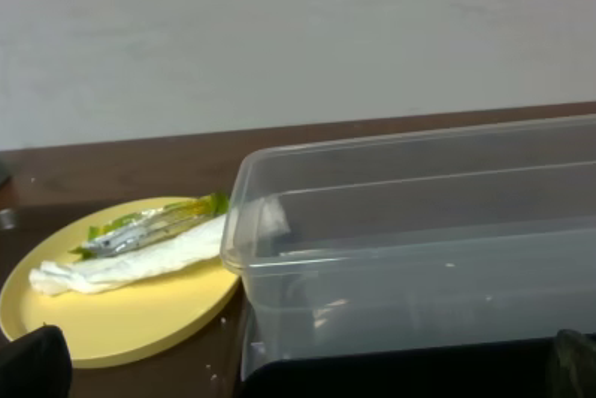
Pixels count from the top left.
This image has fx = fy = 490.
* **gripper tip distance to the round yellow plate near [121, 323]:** 28.2 cm
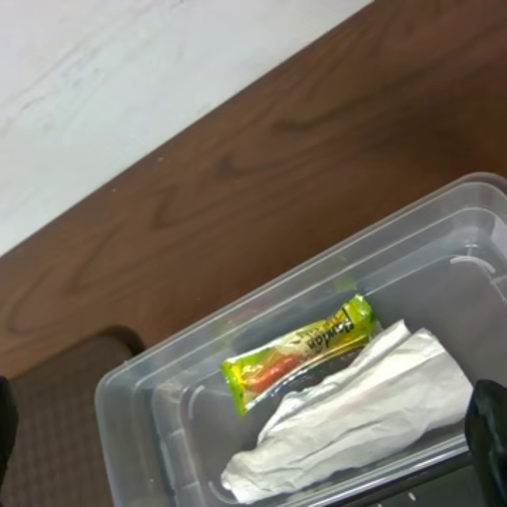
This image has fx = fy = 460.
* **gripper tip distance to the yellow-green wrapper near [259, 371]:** 27.9 cm
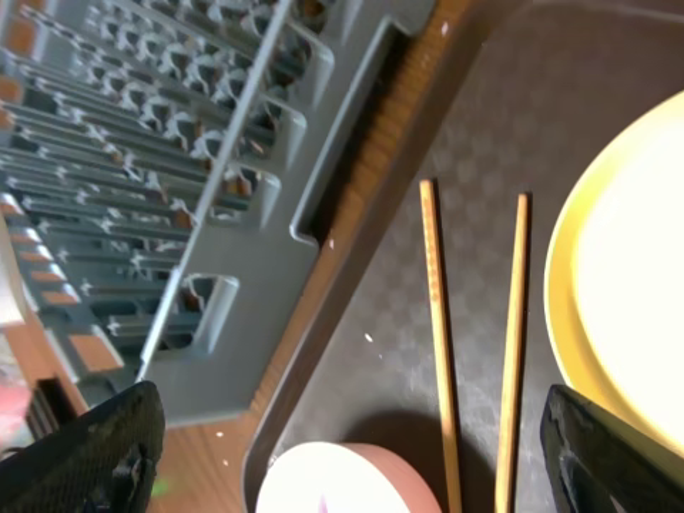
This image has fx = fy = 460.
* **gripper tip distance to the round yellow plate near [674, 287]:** 18.4 cm
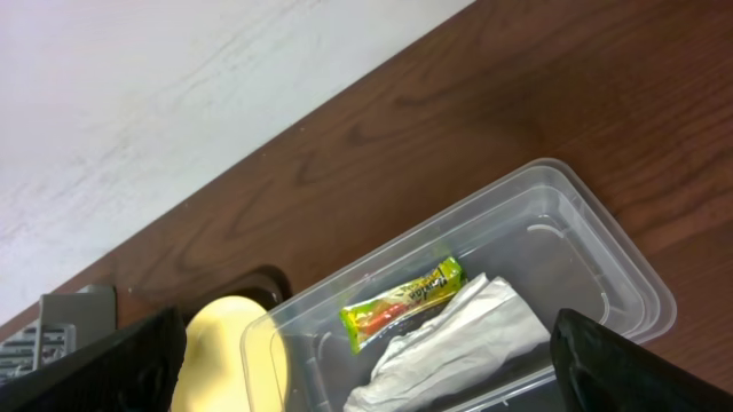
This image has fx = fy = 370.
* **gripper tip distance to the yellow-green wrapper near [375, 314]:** 27.7 cm
